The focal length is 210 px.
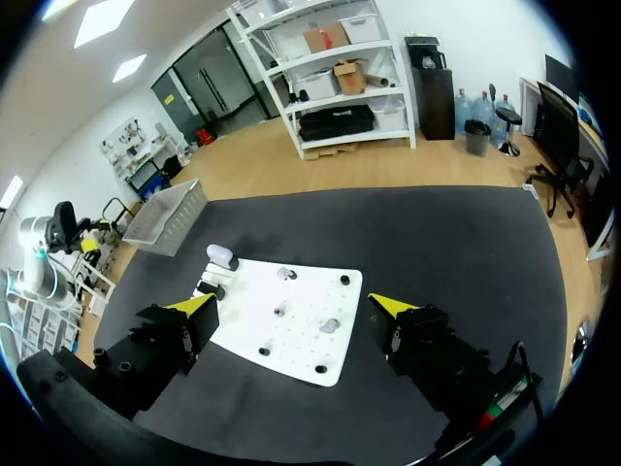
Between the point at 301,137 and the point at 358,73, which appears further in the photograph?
the point at 301,137

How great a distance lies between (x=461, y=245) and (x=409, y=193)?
136 mm

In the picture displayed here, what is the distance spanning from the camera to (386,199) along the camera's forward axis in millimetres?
342

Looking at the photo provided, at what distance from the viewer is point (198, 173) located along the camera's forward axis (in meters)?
3.191

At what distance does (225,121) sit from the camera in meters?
4.035

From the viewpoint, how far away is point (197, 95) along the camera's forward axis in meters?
3.500

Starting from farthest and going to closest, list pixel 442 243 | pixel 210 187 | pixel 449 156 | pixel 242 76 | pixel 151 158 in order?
1. pixel 151 158
2. pixel 242 76
3. pixel 210 187
4. pixel 449 156
5. pixel 442 243

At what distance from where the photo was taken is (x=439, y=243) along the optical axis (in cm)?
24.9

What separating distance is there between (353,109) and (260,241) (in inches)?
74.77

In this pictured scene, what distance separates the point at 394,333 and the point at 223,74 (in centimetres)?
455.9

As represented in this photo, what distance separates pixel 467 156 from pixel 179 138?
5.795 m

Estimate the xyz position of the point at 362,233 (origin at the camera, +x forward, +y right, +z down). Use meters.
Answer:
(0.316, 0.101, 0.011)

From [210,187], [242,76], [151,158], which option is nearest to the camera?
[210,187]

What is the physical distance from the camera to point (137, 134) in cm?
320.8

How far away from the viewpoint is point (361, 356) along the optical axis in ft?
0.653

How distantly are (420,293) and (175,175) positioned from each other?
4.824 m

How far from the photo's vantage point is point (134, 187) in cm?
312.5

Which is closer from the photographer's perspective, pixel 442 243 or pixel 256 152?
pixel 442 243

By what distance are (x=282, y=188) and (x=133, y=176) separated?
141.09 inches

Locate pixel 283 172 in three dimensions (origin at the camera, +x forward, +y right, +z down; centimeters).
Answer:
(206.3, -15.2, -55.6)

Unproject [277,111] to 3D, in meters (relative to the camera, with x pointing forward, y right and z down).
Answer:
(3.569, -0.403, -2.260)

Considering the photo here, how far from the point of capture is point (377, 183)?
146.5 cm

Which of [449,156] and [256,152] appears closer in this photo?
[449,156]
